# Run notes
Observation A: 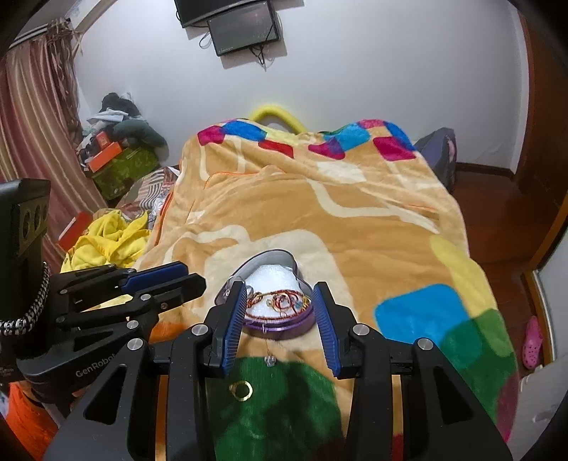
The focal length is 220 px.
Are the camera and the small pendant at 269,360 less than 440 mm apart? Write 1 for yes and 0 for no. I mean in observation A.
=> 1
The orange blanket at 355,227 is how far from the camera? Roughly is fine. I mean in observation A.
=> ~280 mm
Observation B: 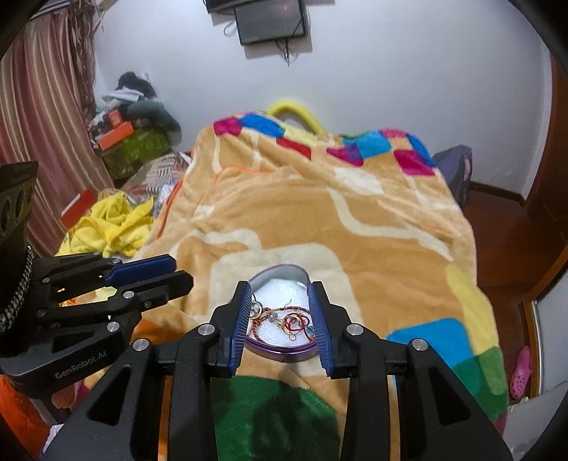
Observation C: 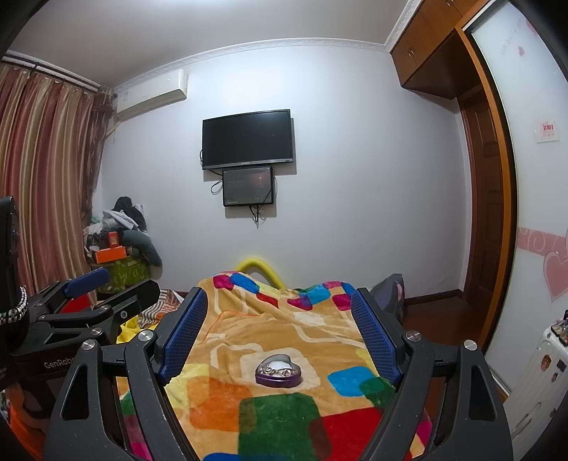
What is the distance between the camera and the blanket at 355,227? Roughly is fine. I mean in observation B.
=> ~281 mm
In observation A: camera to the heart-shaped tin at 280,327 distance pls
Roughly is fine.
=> ~183 mm
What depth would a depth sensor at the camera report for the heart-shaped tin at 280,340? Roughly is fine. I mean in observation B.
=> ~179 mm
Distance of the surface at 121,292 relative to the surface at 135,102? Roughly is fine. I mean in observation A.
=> ~1903 mm
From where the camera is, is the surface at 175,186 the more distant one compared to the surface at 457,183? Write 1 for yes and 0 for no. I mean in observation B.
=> 0
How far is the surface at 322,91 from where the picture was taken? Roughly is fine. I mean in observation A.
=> ~1109 mm
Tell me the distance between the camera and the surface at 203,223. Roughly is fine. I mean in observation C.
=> ~1768 mm
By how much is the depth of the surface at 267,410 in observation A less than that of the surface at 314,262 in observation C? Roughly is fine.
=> 1589 mm
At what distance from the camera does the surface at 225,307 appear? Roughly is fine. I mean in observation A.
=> ~91 mm
